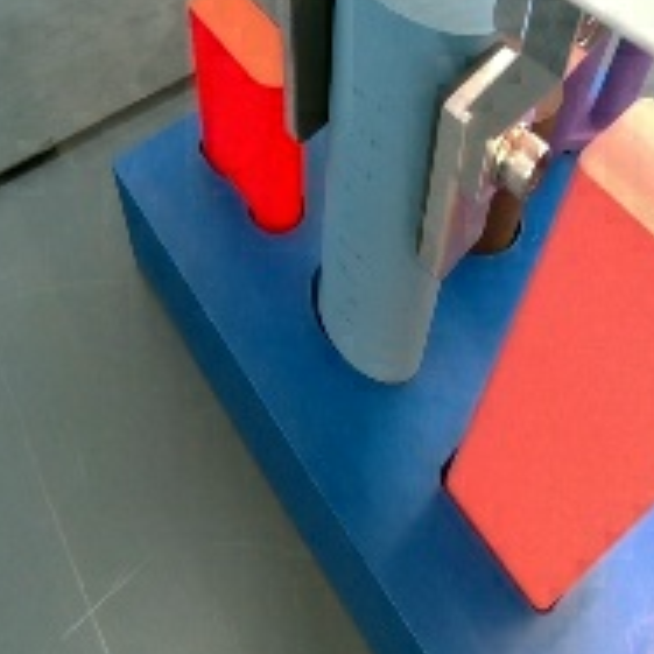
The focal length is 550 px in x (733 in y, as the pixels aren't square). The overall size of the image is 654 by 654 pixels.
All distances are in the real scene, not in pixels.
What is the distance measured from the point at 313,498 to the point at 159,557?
0.226 feet

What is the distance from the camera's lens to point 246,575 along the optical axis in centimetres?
20.7

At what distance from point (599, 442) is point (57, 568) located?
18.6 cm

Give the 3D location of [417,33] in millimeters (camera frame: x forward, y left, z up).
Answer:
(118, -20, 49)

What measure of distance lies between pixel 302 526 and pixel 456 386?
68 millimetres

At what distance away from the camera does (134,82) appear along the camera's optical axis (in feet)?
1.013

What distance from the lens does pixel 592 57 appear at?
217mm

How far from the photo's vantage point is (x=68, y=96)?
11.52 inches

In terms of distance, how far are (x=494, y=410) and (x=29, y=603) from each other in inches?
6.63

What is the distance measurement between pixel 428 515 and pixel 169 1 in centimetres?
26.5

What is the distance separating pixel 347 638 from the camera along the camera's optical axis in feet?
0.653

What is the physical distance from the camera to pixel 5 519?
0.211 meters

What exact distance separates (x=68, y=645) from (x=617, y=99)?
27.3 centimetres

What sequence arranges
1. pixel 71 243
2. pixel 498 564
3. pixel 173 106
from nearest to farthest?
1. pixel 498 564
2. pixel 71 243
3. pixel 173 106

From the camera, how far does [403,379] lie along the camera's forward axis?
0.185m

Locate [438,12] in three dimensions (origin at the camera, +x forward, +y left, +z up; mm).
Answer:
(120, -25, 54)

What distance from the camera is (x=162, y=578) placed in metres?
0.205

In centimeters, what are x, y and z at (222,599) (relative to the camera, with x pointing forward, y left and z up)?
(20.3, 3.8, -7.4)

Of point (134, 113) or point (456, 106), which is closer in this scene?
point (456, 106)

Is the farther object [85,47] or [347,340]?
[85,47]

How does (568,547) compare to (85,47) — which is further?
(85,47)

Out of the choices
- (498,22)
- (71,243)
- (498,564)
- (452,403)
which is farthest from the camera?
(71,243)

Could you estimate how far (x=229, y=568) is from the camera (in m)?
0.207
